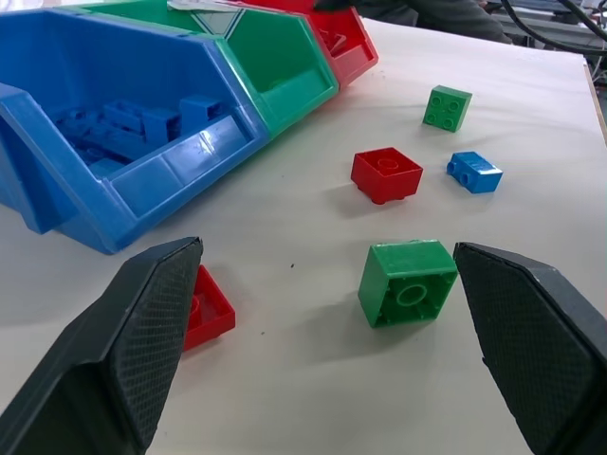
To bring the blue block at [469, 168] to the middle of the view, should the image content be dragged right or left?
Left
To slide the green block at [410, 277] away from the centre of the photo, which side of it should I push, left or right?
Left
